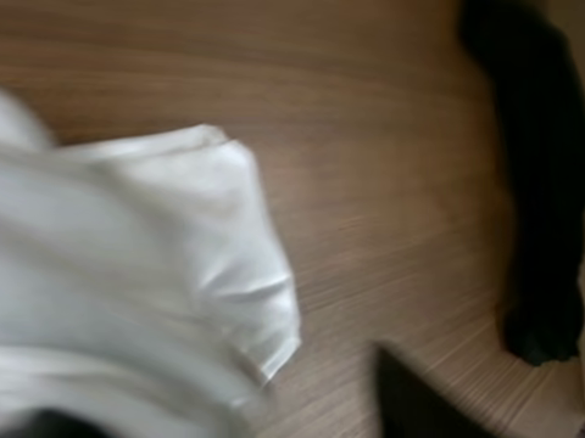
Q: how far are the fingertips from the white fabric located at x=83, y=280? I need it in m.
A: about 0.126 m
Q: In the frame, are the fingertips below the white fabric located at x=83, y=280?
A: yes
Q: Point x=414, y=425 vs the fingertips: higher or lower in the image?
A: lower
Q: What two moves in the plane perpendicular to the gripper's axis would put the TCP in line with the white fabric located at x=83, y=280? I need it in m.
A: 0.085 m left; 0.037 m down
